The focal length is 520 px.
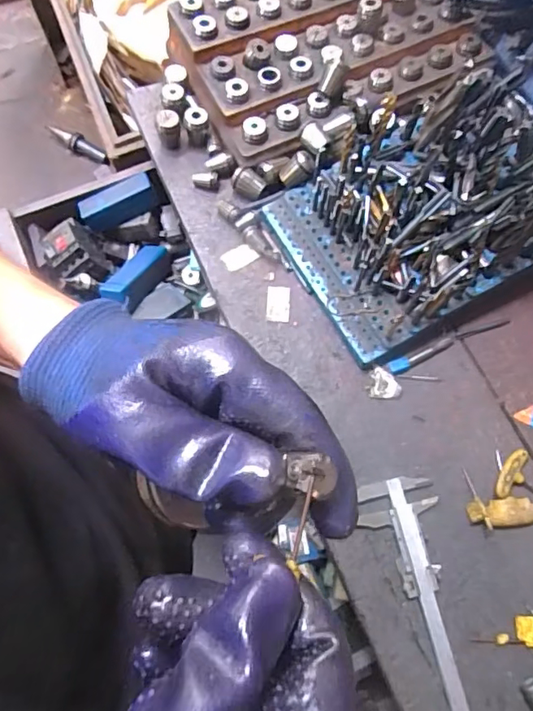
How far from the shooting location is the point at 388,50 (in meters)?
0.672

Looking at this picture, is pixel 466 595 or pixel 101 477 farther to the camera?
pixel 466 595

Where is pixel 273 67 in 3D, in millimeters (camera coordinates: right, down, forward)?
(9, -360, 652)

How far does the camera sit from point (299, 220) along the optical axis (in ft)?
2.047

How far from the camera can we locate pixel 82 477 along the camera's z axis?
35.9cm

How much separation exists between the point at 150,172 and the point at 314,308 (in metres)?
0.320

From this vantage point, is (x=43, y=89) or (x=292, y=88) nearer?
(x=292, y=88)

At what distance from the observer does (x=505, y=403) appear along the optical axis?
1.862ft

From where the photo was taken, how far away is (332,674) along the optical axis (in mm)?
182

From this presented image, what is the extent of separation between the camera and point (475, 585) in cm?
51.0

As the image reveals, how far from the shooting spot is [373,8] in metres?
0.668

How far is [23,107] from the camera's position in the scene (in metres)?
1.637

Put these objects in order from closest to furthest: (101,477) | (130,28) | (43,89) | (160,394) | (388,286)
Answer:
(160,394)
(101,477)
(388,286)
(130,28)
(43,89)

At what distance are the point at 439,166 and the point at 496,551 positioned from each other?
0.412 metres

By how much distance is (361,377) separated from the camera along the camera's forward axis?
0.581 m

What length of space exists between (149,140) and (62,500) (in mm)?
517

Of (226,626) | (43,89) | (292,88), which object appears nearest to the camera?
(226,626)

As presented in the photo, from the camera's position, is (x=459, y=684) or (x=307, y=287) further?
(x=307, y=287)

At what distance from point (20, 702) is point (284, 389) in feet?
0.702

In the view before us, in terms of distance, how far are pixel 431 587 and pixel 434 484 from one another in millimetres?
99

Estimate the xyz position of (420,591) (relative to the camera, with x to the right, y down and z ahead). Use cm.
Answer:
(14.8, 22.5, 50.0)

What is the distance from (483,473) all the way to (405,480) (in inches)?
3.24

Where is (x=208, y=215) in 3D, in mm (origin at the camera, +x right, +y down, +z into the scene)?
(-70, -170, 640)
